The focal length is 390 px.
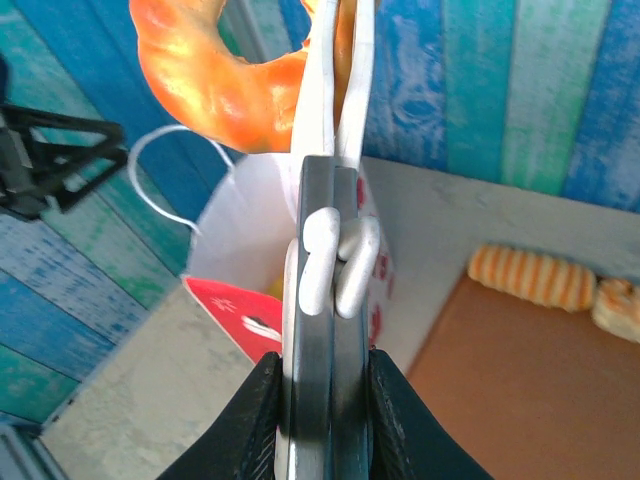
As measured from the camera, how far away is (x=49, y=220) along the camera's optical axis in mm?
562

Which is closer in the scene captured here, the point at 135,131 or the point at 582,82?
the point at 582,82

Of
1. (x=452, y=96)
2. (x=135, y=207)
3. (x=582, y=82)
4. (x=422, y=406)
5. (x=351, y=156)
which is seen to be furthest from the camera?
(x=135, y=207)

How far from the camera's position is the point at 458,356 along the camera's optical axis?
48.6 centimetres

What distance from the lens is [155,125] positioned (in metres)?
0.649

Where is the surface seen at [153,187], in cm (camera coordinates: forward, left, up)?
(68.1, 29.0, 8.8)

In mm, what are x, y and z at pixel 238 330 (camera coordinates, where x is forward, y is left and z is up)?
(386, 80, -91)

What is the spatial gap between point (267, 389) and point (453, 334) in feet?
1.574

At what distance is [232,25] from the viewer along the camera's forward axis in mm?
700

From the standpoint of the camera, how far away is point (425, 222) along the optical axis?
25.21 inches

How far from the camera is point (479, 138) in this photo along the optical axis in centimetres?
63.0

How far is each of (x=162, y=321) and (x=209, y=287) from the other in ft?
1.273

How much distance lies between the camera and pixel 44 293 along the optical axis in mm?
587

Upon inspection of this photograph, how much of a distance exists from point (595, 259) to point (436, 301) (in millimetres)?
217

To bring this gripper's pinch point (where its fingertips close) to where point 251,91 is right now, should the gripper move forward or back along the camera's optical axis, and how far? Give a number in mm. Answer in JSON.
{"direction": "forward", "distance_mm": 51}

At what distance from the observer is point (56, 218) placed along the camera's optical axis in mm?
568

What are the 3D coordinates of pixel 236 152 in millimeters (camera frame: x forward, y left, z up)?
(807, 172, 176)

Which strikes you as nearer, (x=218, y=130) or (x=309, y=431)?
(x=309, y=431)

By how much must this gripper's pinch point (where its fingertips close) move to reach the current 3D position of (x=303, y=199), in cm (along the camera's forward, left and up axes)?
(0.1, 0.6, 4.2)

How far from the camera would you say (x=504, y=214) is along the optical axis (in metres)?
0.607

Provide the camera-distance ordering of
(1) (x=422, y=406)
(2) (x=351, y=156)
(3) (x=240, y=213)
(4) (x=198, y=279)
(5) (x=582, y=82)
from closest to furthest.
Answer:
(1) (x=422, y=406)
(2) (x=351, y=156)
(4) (x=198, y=279)
(3) (x=240, y=213)
(5) (x=582, y=82)

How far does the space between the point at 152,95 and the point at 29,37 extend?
17.4 cm

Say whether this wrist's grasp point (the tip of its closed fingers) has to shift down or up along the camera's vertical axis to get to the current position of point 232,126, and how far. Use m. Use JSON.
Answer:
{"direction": "up", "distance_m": 0.075}

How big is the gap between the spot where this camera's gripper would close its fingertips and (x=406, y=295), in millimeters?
489

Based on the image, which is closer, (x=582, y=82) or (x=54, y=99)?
(x=582, y=82)

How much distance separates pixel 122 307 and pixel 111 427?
21.2 centimetres

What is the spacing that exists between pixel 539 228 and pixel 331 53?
1.829ft
